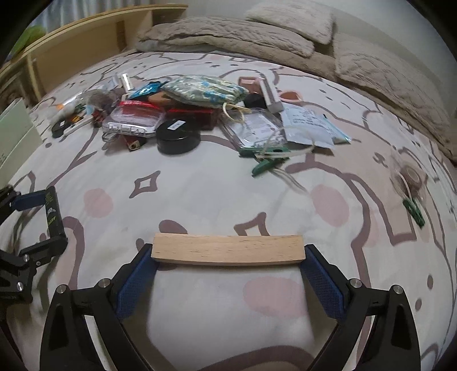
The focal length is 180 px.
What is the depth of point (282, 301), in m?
0.094
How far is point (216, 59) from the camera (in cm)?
45.1
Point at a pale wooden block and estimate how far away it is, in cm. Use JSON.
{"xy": [227, 250], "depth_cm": 10.3}
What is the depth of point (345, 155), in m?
0.191
